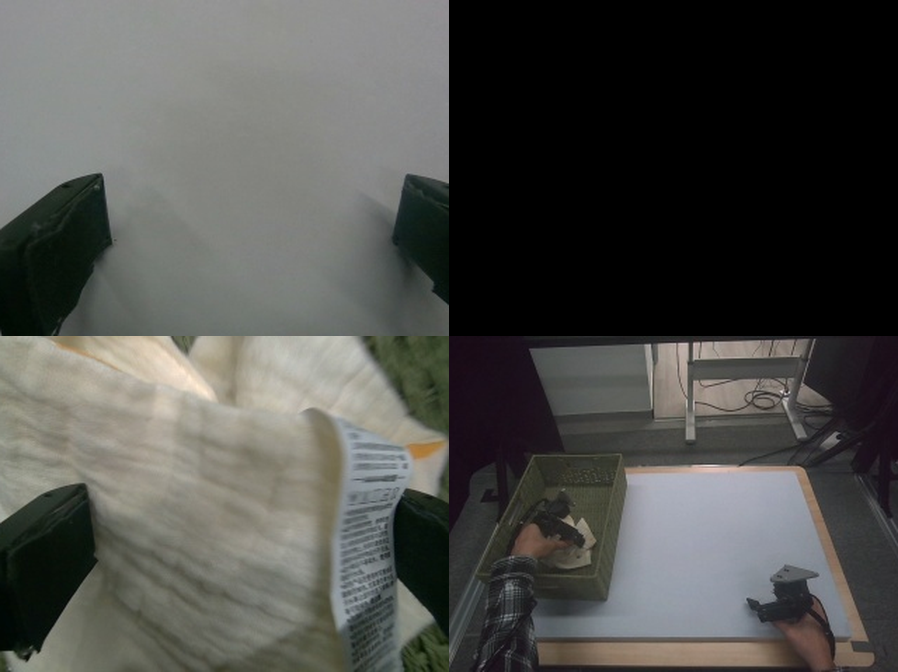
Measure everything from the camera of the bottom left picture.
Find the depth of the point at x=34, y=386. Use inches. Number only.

4.2

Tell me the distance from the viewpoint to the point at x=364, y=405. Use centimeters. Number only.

11.4

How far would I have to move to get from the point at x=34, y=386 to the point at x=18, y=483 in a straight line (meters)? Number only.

0.036

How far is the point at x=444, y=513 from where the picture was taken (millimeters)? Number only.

79

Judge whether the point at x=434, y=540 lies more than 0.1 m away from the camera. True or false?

False

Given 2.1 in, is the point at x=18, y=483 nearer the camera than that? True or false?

False

